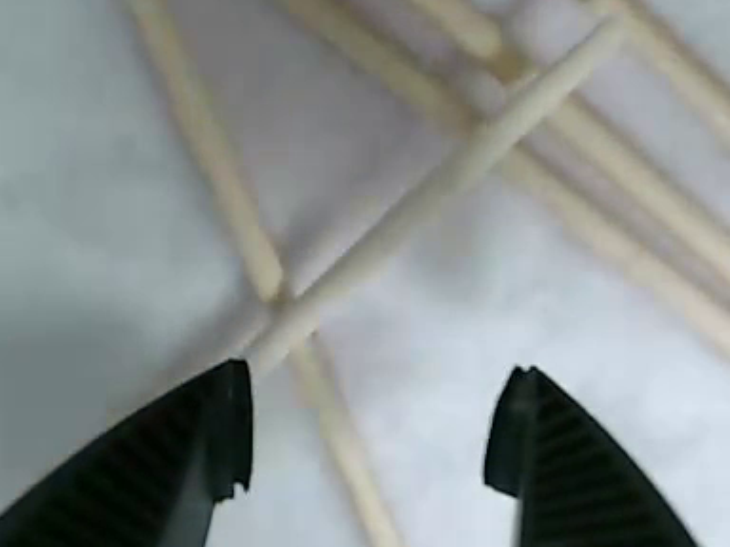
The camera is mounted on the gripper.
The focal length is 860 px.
the crossing stick located at (441, 183) to point (672, 473) straight line:
69 mm
point (514, 266) camera depth:
152 mm
point (362, 226)–point (514, 266) distance:
27 mm
point (80, 198) to point (402, 40) dist:
60 mm
the crossing stick located at (441, 183) distance from viewpoint:
146 mm
true distance point (333, 327) to point (478, 534):
49 mm
